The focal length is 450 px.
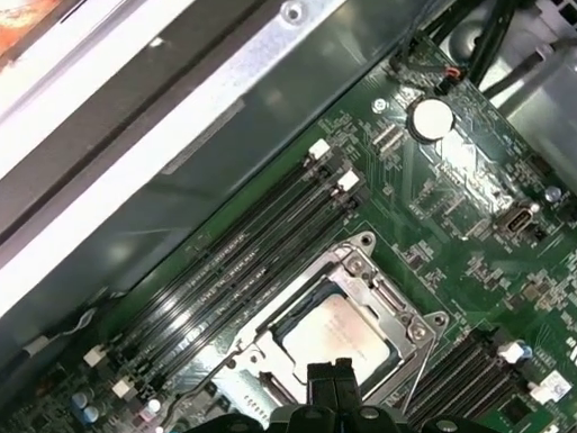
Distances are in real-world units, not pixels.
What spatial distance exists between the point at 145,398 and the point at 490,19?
0.872 feet

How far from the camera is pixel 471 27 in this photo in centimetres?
24.0

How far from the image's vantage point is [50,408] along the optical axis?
236 millimetres

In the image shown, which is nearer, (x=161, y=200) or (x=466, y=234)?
(x=161, y=200)

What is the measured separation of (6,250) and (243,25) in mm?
60

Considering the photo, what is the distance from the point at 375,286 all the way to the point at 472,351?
0.06 metres

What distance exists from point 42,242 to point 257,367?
0.16 metres

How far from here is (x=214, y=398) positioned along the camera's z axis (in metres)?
0.23

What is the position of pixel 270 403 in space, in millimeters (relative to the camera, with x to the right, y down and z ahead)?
(-9, 95, 230)

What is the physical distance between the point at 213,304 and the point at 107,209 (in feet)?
0.51

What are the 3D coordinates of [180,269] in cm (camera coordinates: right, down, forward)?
(-5.5, 2.7, 23.2)

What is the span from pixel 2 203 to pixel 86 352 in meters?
0.18

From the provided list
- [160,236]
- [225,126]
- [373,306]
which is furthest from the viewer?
[373,306]

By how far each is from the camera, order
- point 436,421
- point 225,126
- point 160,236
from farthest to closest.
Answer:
point 160,236 > point 225,126 > point 436,421

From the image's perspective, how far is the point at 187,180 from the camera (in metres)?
0.15

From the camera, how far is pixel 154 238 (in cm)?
19.2

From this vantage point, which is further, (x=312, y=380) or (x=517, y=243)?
(x=517, y=243)

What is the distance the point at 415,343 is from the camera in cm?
22.3

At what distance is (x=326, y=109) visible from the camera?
0.23 metres

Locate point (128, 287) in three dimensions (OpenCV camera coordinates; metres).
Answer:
(-0.081, 0.036, 0.231)

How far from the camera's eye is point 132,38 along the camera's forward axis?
25.7 centimetres

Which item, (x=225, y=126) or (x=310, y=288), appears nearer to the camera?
(x=225, y=126)

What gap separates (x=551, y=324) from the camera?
22.5 centimetres
